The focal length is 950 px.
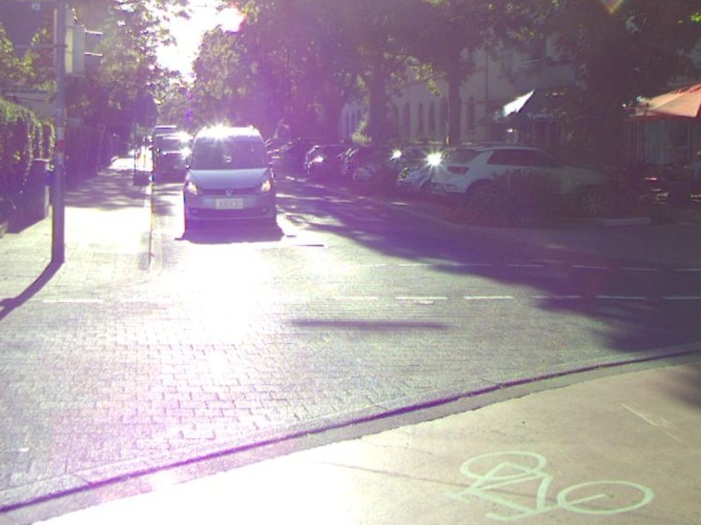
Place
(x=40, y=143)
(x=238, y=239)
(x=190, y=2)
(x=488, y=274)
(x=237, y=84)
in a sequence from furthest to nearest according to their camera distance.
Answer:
(x=237, y=84)
(x=190, y=2)
(x=40, y=143)
(x=238, y=239)
(x=488, y=274)

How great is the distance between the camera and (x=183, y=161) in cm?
1822

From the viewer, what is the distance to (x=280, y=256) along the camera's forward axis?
42.0 feet

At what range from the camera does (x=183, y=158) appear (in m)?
18.2

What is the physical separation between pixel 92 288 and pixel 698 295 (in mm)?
6089

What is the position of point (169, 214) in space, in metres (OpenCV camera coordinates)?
(-3.74, -0.91, 19.30)

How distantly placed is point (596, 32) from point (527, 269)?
820 centimetres

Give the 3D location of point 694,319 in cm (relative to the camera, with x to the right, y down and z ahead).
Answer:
(285, 43, 881)

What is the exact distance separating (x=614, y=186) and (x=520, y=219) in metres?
2.52

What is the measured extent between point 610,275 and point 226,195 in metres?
7.52

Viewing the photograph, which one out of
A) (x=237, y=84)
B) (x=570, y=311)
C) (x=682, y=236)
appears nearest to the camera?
(x=570, y=311)

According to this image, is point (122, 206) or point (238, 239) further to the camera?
point (122, 206)

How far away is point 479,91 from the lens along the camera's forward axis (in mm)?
51615

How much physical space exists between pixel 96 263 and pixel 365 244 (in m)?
4.26

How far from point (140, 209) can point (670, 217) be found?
10429 millimetres

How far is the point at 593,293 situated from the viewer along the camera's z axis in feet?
33.4

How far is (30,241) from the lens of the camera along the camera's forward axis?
12888 mm

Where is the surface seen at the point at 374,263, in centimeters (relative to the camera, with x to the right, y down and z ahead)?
(26, 0, 1213)

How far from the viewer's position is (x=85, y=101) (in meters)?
52.9

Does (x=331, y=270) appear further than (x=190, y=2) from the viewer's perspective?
No

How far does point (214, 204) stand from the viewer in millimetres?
17013

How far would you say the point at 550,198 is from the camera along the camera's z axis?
19556 mm

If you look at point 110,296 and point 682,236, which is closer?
point 110,296
